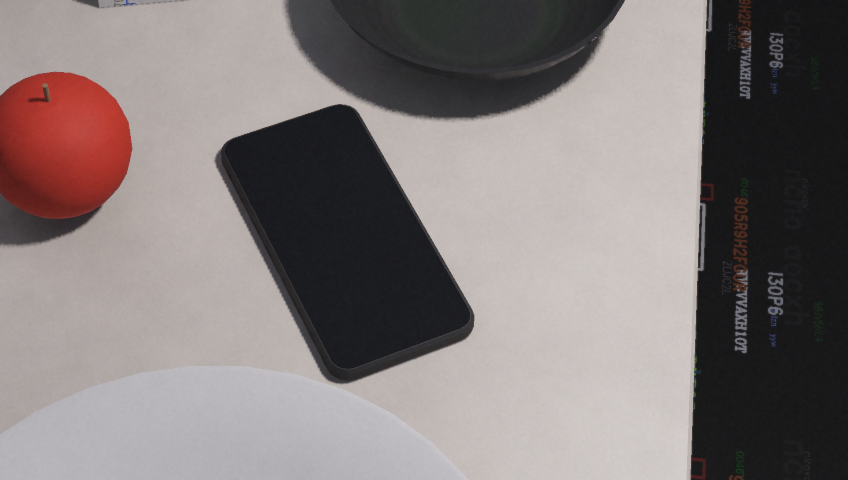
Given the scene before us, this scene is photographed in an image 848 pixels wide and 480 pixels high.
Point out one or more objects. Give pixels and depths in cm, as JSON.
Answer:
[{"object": "phone", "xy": [346, 242], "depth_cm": 88.9}]

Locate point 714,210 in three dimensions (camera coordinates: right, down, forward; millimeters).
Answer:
(279, -28, 1816)

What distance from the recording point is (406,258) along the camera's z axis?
0.884 meters

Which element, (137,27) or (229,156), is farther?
(137,27)

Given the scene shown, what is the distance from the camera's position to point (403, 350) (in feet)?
2.800

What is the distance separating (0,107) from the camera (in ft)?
2.852

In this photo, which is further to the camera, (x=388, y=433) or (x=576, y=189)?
(x=576, y=189)

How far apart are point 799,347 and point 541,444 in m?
0.934

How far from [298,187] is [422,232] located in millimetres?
65

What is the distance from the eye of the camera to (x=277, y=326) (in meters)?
0.869

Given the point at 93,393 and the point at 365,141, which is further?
the point at 365,141

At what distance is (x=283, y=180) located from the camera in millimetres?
911

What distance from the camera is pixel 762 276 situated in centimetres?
176.9

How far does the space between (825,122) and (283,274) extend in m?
1.119

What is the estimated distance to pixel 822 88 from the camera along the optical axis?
191.4 cm

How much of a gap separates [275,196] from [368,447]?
0.152 meters

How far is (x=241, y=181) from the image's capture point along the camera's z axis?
2.984 feet

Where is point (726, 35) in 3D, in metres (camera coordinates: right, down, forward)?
(0.313, -0.212, 1.955)
